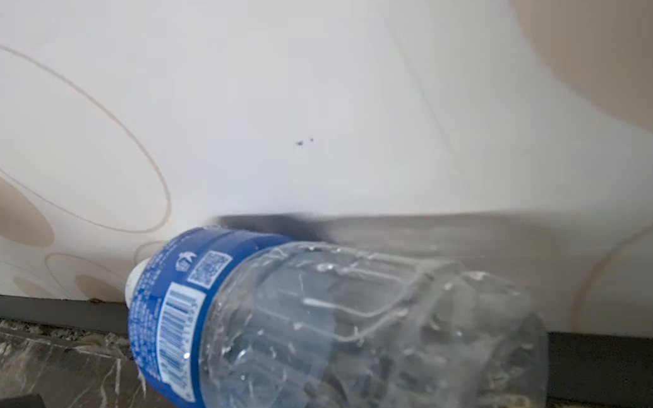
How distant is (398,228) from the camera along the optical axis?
140 mm

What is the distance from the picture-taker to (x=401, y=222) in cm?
13.8

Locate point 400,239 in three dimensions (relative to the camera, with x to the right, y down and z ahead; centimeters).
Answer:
(2.4, 1.1, 14.4)

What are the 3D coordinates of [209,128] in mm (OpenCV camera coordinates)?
(-36, -21, 129)

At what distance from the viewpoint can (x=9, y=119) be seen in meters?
0.155

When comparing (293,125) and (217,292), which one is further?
(217,292)

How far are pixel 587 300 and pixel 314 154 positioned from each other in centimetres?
9.1

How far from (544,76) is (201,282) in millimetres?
111

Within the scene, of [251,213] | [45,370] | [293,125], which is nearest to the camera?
[293,125]

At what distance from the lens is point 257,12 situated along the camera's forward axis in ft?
0.308

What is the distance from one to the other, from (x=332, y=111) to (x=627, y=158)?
66 millimetres

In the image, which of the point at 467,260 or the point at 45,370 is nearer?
the point at 467,260

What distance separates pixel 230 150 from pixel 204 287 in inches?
1.75

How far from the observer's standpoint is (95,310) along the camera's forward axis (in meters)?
0.292

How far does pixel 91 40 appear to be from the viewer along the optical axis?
0.112m

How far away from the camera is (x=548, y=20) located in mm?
81

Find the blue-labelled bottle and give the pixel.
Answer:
(337, 381)

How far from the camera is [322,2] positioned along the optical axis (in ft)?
0.291
